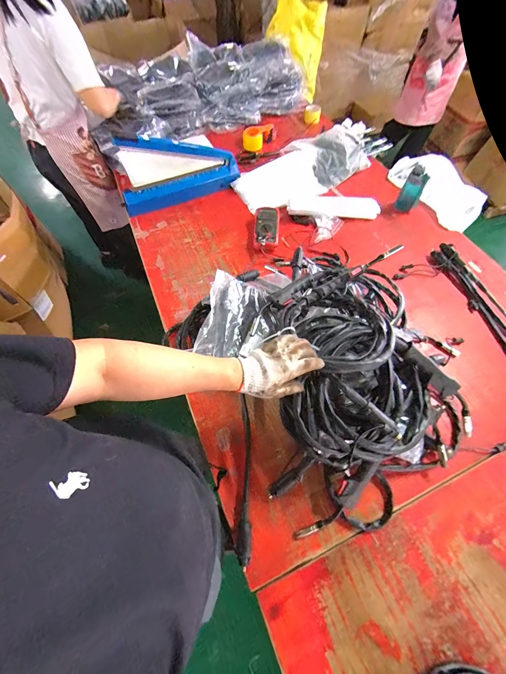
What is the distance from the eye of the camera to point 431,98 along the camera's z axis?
6.446 feet

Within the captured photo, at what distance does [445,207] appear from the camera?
3.813 ft

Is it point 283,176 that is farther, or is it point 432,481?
point 283,176

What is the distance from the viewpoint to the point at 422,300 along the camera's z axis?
0.939m

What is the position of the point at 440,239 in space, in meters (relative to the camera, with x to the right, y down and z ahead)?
(0.721, -0.375, 1.031)

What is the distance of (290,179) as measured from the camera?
1224 mm

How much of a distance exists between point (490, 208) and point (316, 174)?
1832 millimetres

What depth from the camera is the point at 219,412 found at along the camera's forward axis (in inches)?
30.09

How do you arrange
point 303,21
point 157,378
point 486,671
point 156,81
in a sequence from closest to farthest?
point 157,378
point 486,671
point 156,81
point 303,21

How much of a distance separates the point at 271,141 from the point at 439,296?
1.130 metres

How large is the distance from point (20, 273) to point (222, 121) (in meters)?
1.206

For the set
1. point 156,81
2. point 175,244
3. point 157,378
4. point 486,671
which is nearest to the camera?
point 157,378

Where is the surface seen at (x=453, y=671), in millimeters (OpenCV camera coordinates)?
(380, 636, 511)

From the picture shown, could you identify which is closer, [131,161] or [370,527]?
[370,527]

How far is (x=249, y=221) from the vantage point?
111.9 cm

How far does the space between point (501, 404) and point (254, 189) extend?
120.2 centimetres

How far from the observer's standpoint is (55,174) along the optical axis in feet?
4.133

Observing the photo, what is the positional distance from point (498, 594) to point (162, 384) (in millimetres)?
841

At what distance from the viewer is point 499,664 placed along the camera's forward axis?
527mm

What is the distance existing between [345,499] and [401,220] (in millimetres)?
1062

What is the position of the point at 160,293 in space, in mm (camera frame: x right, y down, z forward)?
(-333, -157, 964)

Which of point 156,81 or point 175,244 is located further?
point 156,81

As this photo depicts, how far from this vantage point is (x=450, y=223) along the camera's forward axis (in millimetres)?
1141
